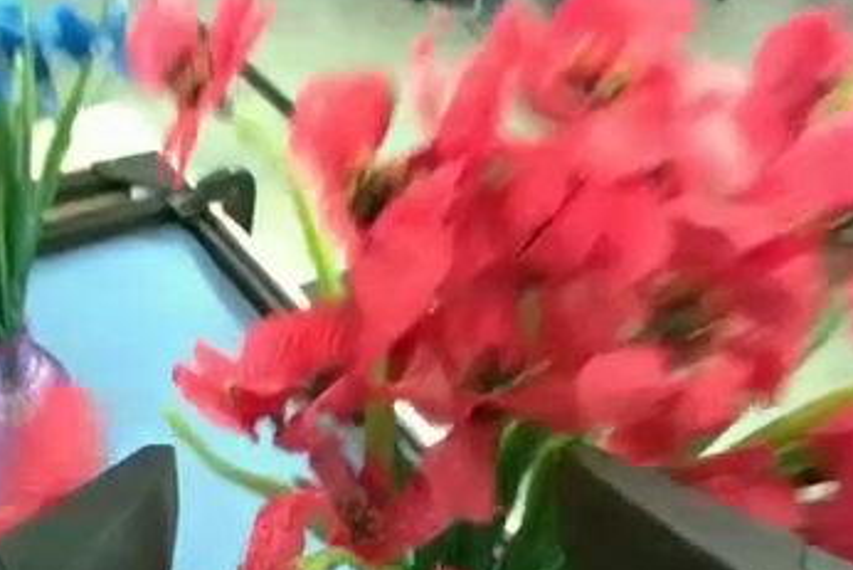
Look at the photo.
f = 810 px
Q1. The red flowers near <610, 235> is the target. How far do I shift sideways and vertically to align? In cm, please.
A1. 3.1cm to the right; 3.1cm up

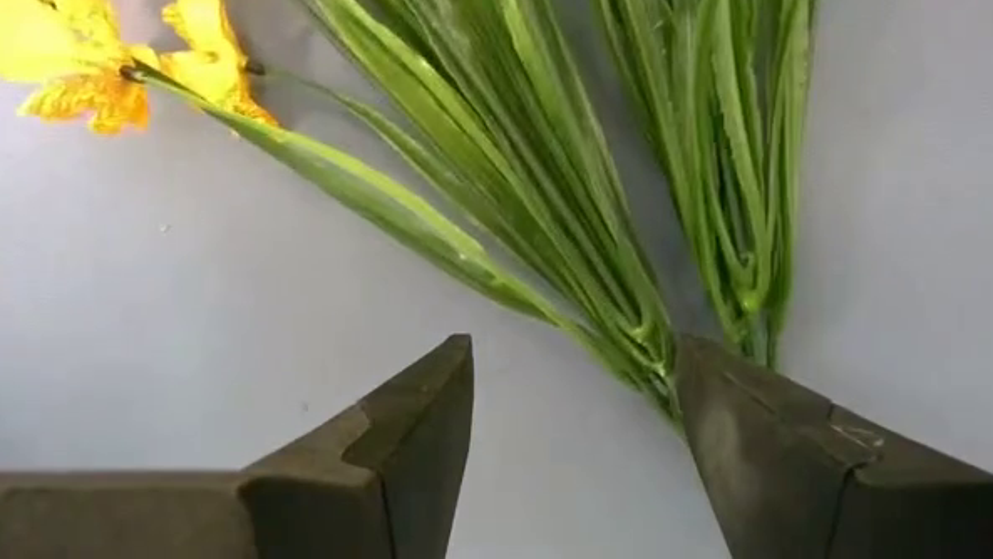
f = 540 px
Q2. The yellow blossom near <102, 49> is the target. How far do I shift sideways and vertically to align? In cm, please.
A2. 11.5cm to the left; 6.0cm up

